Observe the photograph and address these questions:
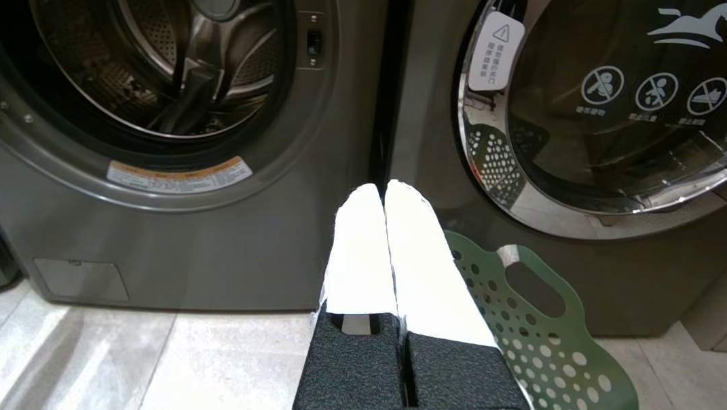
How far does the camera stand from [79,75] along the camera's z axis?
2.406 feet

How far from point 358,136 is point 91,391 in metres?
0.640

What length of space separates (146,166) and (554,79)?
626 mm

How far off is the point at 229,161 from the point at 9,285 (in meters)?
0.603

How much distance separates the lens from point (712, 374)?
0.904m

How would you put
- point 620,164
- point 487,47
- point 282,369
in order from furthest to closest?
point 282,369 > point 620,164 > point 487,47

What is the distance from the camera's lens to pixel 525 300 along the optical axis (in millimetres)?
642

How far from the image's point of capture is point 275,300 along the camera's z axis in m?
0.881

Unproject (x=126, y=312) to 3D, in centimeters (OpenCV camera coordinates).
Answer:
(-48.5, 21.9, 87.7)

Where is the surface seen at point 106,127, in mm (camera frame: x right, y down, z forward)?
(-430, -130, 720)

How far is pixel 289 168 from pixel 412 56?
25.1cm

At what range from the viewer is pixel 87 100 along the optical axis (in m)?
0.728

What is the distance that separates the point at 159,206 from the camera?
2.364 ft

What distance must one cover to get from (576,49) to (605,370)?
411 mm

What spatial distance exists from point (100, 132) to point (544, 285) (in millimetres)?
734

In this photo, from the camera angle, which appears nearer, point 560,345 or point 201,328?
point 560,345

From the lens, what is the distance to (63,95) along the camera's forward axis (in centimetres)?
68.0

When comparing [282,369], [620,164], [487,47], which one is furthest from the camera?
[282,369]

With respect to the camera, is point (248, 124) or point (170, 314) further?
point (170, 314)

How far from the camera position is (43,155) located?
672 millimetres

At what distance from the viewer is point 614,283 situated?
83.0cm

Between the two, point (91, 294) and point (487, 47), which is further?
point (91, 294)

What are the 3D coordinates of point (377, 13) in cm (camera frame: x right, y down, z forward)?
(1.8, -25.2, 58.3)
